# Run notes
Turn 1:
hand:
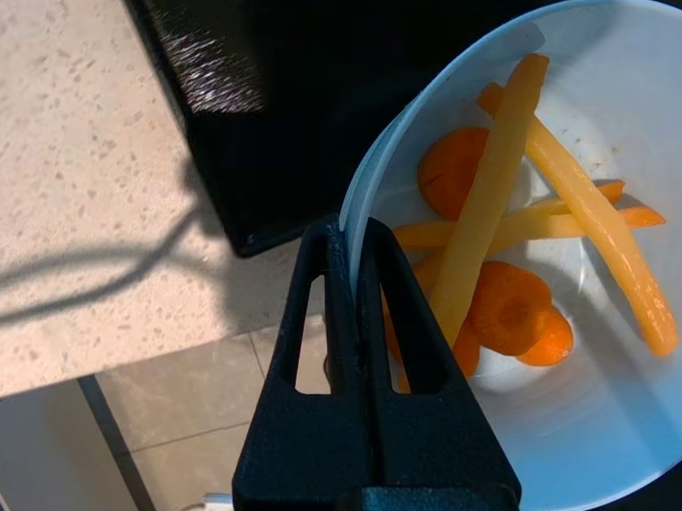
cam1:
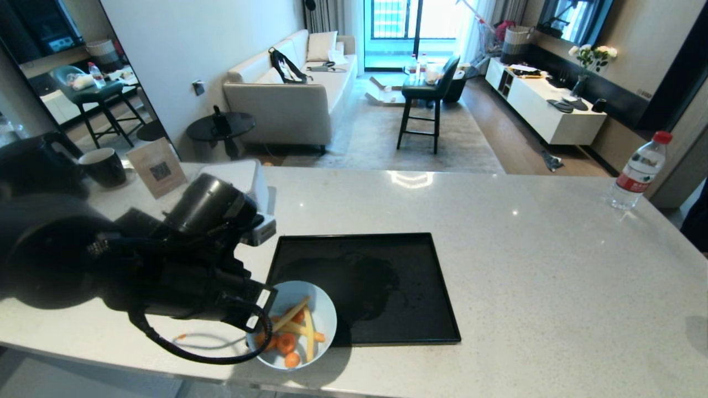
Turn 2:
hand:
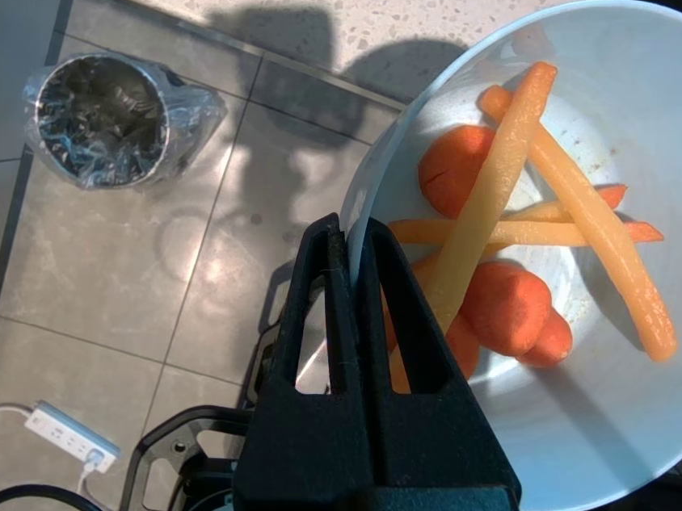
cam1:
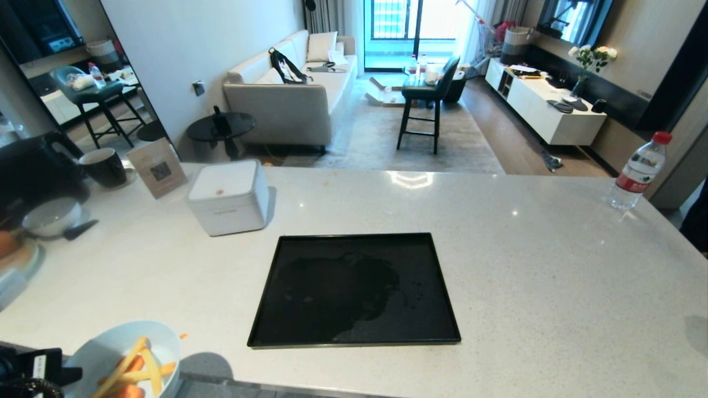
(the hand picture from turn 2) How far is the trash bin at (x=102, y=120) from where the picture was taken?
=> It's roughly 30.5 in from the lens.
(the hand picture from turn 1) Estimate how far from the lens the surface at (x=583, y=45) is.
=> It's about 5.6 in away.
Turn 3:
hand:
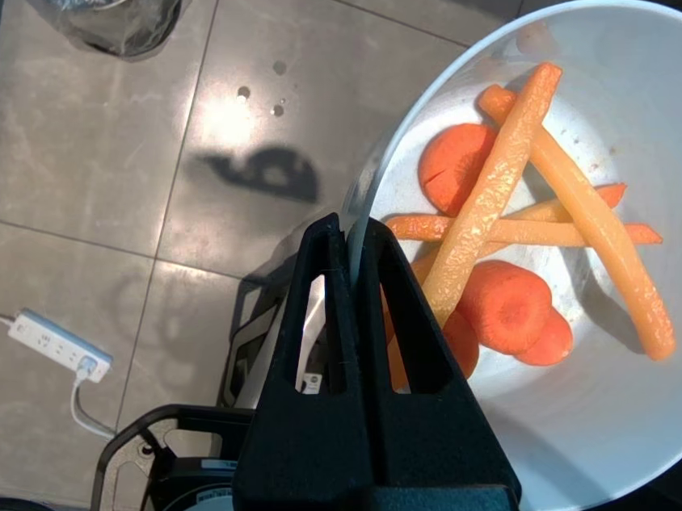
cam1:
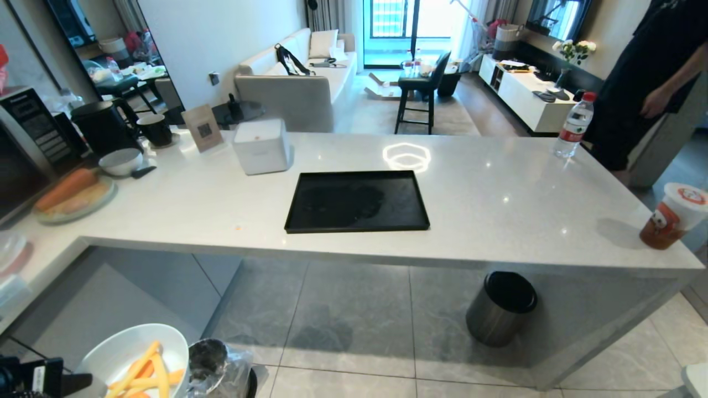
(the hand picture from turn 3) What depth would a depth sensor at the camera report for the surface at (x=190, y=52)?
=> 39.1 in.
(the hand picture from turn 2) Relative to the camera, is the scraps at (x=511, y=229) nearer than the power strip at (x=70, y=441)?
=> Yes
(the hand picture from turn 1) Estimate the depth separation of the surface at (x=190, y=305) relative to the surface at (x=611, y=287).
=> 2.4 in.
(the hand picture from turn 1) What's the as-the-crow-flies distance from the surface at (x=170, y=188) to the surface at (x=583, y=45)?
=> That's roughly 6.5 in.
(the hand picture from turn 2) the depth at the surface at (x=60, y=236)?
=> Estimated at 40.8 in.
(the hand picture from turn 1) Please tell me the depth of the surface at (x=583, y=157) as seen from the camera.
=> 7.1 in.
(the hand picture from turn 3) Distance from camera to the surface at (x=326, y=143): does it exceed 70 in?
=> No
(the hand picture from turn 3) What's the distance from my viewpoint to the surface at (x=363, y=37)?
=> Around 41.4 in.
